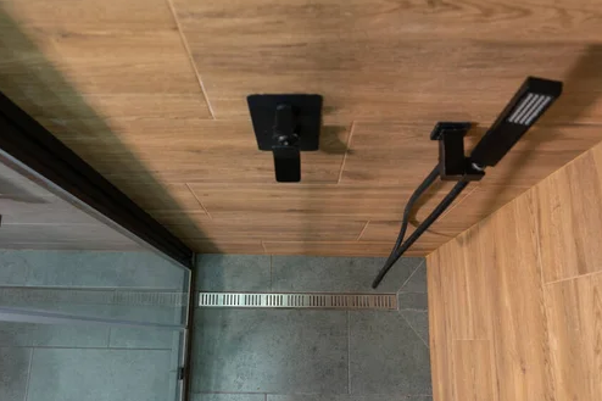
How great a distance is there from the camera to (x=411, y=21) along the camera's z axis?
69cm

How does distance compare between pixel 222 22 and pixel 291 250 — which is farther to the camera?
pixel 291 250

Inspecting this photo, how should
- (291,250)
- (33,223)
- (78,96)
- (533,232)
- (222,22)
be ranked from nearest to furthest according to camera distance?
(222,22)
(78,96)
(33,223)
(533,232)
(291,250)

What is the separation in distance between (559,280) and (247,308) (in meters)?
1.59

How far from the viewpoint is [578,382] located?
1.19m

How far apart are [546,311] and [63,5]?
4.40 feet

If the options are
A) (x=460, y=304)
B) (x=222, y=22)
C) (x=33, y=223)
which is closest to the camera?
(x=222, y=22)

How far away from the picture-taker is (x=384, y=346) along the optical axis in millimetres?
2466

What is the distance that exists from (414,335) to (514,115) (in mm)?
1858

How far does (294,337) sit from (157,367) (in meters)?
0.74

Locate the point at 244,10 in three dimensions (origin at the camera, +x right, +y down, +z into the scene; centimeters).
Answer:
(-8, -26, 66)

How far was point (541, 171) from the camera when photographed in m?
1.29

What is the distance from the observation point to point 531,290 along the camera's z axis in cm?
143

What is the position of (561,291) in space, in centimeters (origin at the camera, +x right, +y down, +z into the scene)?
(67, 24, 127)

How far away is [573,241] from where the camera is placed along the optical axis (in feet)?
3.98

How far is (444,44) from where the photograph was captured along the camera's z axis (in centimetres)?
75

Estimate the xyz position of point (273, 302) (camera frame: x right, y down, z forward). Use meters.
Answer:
(-0.14, 0.53, 2.51)

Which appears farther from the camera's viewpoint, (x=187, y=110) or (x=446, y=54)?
(x=187, y=110)

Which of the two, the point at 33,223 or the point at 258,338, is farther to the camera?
the point at 258,338

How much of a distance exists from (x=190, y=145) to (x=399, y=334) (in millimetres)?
1753

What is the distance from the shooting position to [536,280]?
1.40m

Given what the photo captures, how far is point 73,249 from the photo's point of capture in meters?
1.32

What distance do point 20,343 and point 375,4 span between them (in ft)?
3.19
